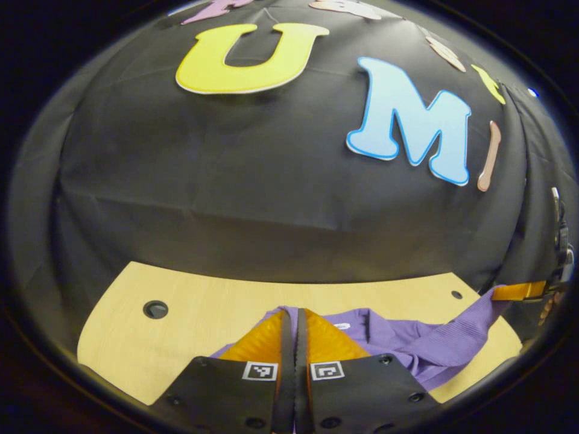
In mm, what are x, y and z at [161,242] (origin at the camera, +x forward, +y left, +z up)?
(412, 329, -72)

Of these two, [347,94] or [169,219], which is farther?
[169,219]

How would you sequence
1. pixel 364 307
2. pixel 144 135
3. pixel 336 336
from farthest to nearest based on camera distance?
pixel 364 307 > pixel 144 135 > pixel 336 336

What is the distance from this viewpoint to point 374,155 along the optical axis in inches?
14.71

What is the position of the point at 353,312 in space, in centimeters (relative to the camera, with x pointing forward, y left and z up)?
(39.0, -15.1, -25.9)

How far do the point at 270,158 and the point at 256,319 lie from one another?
1.253 feet

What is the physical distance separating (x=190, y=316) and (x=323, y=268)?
0.35 metres

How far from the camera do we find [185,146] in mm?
346

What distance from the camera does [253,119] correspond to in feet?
1.12

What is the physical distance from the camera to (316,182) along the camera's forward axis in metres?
0.39

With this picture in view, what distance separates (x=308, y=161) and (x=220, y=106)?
23.4cm

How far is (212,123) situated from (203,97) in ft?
0.28

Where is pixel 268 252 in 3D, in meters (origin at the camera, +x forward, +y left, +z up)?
(0.446, 0.051, -0.096)

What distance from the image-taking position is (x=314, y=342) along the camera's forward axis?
0.09m

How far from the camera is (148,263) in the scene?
0.43m

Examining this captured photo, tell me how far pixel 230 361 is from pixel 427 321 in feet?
1.82

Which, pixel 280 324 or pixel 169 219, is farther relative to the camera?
pixel 169 219

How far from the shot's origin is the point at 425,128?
13.63 inches

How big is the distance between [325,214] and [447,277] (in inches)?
26.07

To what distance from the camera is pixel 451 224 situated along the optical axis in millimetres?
471

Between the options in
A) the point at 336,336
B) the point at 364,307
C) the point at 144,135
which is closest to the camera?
the point at 336,336

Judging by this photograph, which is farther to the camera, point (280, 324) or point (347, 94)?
point (347, 94)

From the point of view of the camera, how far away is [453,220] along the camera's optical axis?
46.6 cm
